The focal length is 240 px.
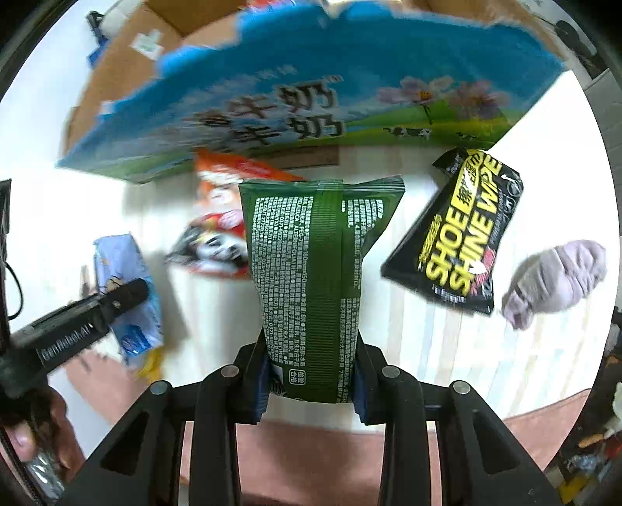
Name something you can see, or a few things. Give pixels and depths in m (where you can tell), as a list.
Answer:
- dark green wipes pack (311, 273): 0.074 m
- crumpled lilac cloth (556, 280)
- orange-red snack bag (218, 218)

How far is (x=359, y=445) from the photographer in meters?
0.139

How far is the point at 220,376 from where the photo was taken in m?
0.069

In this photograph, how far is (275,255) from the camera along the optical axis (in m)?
0.076

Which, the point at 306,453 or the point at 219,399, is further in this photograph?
the point at 306,453

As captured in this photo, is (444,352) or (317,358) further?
(444,352)

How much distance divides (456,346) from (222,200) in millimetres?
175

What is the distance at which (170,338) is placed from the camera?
17.1 centimetres

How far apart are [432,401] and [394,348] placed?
0.255ft

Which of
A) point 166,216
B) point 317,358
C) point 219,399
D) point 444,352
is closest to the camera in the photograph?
point 219,399

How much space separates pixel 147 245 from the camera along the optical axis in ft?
0.554

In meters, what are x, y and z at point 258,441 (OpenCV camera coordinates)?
(-0.044, 0.149, 0.154)

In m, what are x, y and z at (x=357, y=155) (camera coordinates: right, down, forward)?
(0.028, -0.065, 0.136)

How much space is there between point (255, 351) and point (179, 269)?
11.4 centimetres

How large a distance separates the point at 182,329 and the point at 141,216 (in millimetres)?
103

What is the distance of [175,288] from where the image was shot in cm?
16.5

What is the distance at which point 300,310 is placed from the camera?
77 millimetres

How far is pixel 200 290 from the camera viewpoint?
6.34 inches
